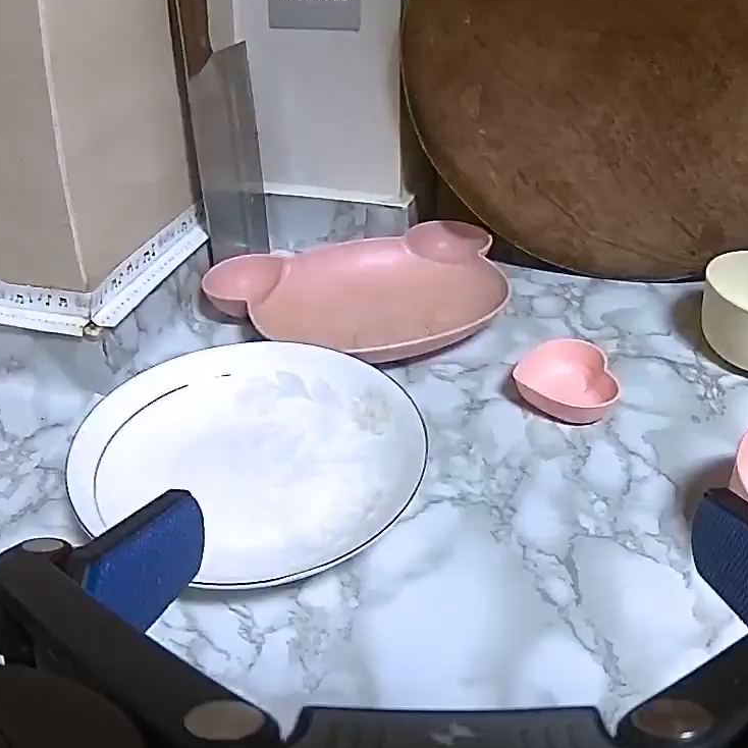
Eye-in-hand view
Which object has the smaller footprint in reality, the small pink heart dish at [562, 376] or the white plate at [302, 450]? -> The small pink heart dish
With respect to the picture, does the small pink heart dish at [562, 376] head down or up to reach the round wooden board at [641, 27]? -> Up
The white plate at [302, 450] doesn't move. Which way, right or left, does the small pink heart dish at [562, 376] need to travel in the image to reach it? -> Left
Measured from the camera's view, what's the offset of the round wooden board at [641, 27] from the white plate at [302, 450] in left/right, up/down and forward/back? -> 23.0 cm right / 29.3 cm up / 8.2 cm forward
